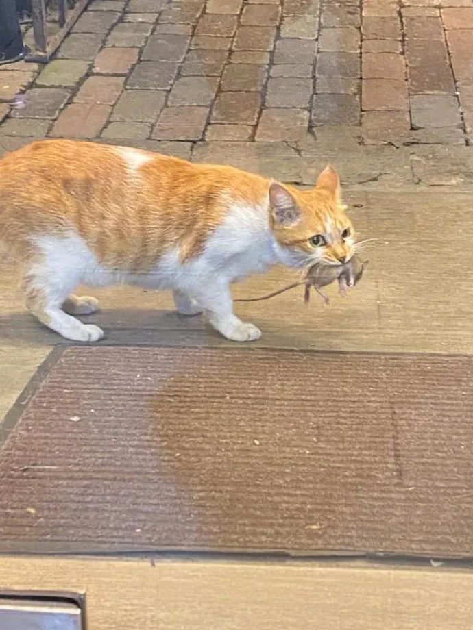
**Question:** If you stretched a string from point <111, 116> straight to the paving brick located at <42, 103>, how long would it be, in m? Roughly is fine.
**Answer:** 0.1 metres

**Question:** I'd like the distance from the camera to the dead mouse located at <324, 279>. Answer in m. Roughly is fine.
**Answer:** 1.8 metres

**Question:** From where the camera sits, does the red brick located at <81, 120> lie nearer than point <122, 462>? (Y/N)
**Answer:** N

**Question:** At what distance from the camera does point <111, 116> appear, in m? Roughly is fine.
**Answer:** 2.2 metres

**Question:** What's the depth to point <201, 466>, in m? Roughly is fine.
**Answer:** 1.6 metres

